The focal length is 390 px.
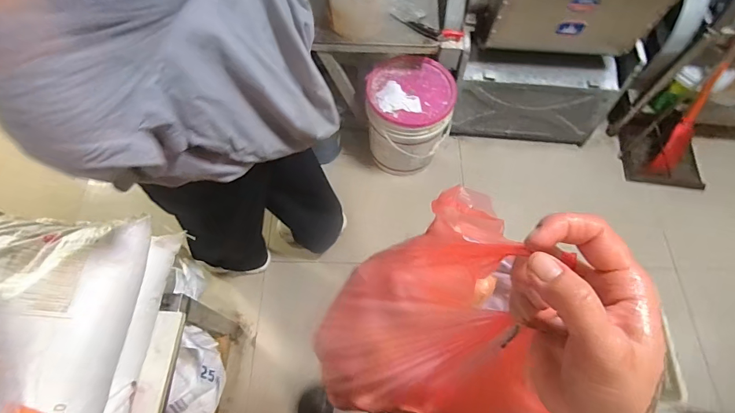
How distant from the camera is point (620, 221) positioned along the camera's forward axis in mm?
1949

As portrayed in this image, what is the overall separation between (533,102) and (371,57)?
888mm

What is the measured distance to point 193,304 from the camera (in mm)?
1047

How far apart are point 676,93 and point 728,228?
0.655 m

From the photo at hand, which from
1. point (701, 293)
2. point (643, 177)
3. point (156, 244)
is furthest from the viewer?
point (643, 177)

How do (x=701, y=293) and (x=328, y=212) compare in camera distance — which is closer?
(x=328, y=212)

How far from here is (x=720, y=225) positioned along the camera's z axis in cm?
174.9

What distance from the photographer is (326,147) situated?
66.16 inches

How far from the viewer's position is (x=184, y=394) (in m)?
1.101

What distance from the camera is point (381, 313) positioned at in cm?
47.0

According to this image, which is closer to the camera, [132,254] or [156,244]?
[132,254]

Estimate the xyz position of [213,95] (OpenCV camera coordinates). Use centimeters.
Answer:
(-23.3, -16.9, 59.4)

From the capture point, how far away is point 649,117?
68.76 inches

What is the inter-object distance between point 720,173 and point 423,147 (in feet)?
4.849

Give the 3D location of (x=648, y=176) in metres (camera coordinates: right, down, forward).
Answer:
(1.312, -0.142, 1.831)

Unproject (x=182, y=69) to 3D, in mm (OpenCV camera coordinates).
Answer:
(-254, -188, 537)

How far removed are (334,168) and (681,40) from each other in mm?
1432

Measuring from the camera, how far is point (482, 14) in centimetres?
157.4

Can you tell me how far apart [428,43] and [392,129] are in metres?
0.328

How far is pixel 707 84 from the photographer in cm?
151.3

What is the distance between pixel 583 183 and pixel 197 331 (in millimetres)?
1914

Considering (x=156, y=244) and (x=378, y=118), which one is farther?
(x=378, y=118)

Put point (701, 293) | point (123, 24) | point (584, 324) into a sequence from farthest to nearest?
1. point (701, 293)
2. point (123, 24)
3. point (584, 324)
